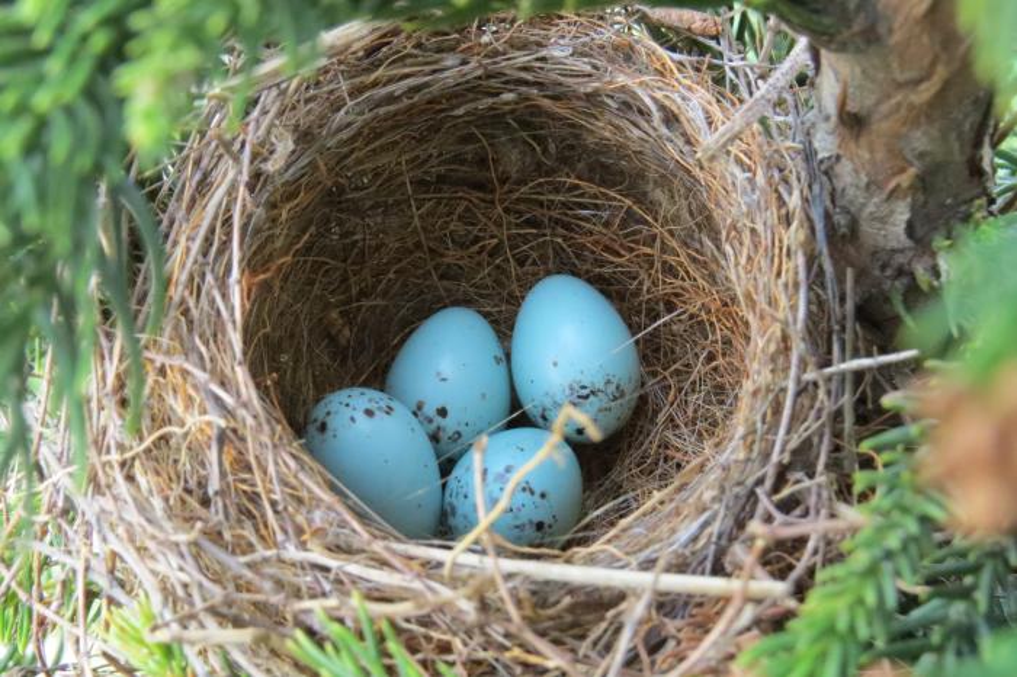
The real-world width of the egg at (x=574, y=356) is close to 0.021 m.
